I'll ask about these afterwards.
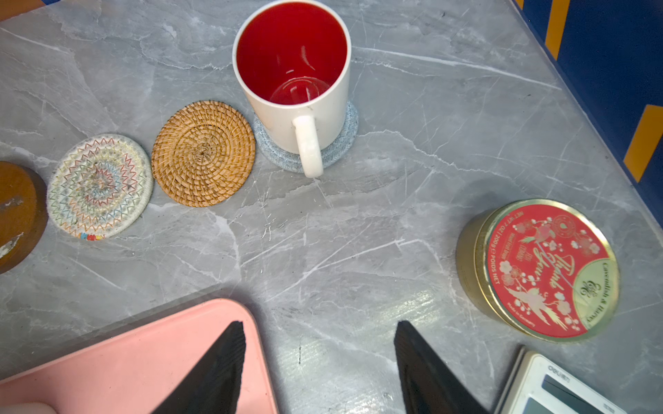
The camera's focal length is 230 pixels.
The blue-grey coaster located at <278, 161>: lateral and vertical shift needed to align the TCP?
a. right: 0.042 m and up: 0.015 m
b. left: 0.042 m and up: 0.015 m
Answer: b. left: 0.042 m and up: 0.015 m
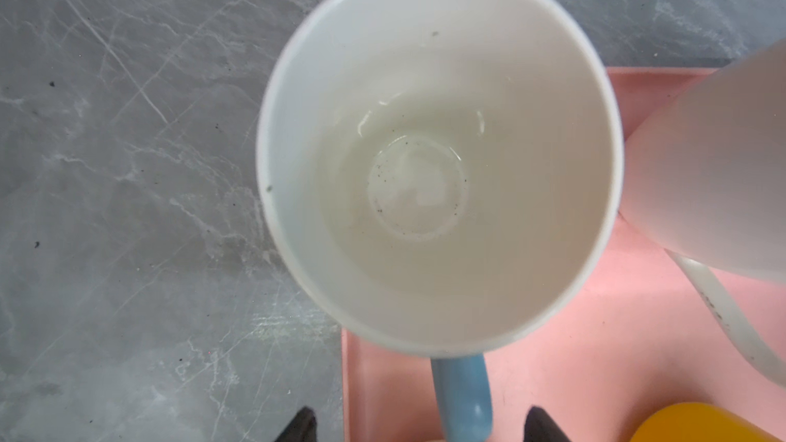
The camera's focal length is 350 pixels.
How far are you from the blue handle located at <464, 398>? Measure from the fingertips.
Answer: 0.016 m.
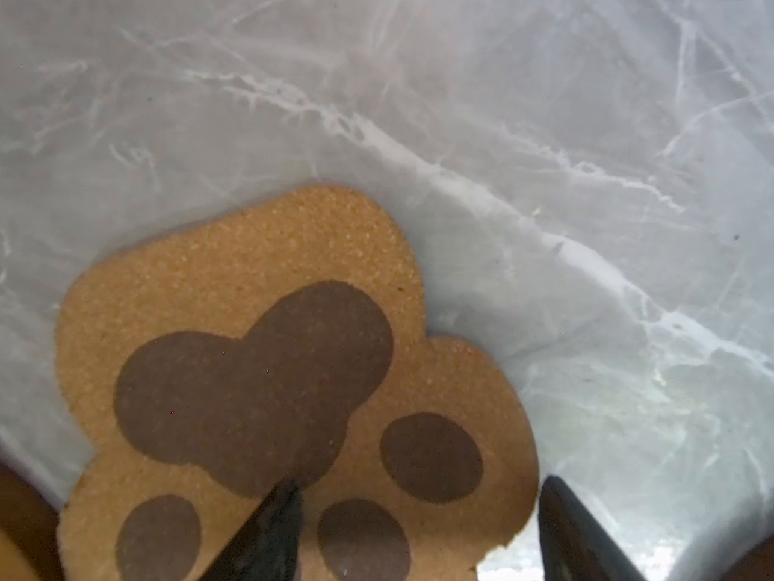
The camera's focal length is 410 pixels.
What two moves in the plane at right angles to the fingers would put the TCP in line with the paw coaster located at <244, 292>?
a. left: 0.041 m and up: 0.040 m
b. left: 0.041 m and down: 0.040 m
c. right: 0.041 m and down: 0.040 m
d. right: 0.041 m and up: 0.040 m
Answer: a. left: 0.041 m and up: 0.040 m
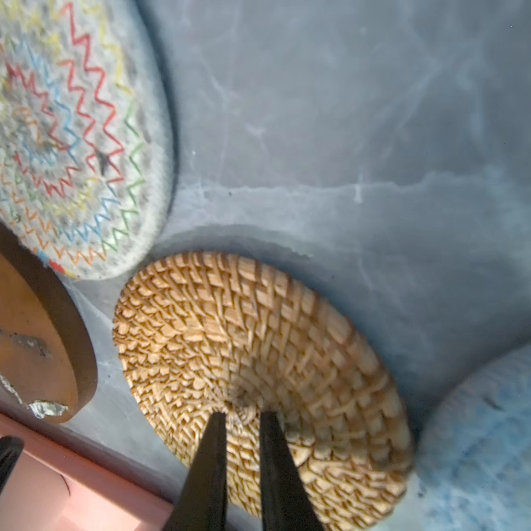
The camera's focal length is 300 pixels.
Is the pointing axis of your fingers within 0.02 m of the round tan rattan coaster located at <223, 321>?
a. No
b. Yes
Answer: a. No
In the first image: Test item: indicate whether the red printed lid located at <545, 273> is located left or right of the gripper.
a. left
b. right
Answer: b. right
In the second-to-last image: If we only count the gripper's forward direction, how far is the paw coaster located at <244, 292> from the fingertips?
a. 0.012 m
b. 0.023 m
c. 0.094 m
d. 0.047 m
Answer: b. 0.023 m
